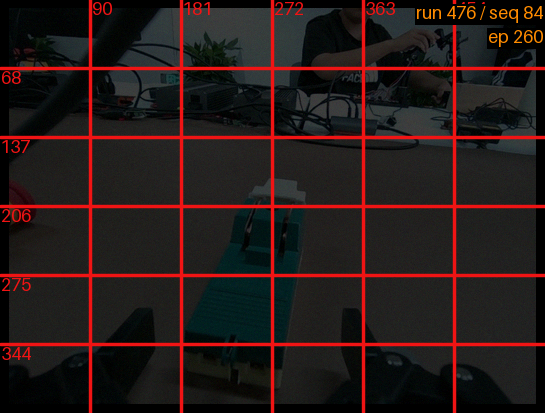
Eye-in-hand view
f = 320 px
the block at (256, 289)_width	4.4 cm.
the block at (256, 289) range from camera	15.9 cm.
